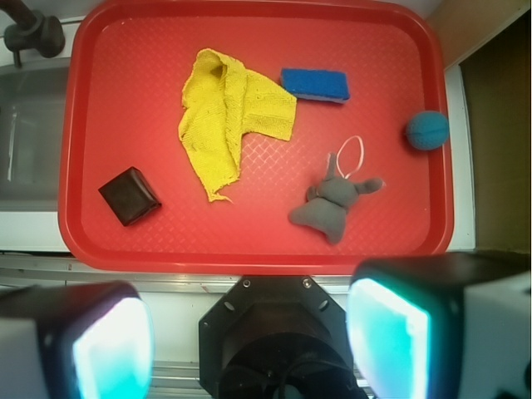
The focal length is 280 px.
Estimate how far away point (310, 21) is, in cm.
29.9
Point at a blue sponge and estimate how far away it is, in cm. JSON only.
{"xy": [315, 86], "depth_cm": 27.6}
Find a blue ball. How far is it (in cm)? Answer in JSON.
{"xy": [428, 130], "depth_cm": 26.9}
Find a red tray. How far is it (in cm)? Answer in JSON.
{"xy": [253, 253], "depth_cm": 28.6}
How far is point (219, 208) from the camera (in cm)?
28.7
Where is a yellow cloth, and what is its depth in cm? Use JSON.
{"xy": [226, 116], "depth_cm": 27.6}
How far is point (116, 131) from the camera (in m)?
0.290
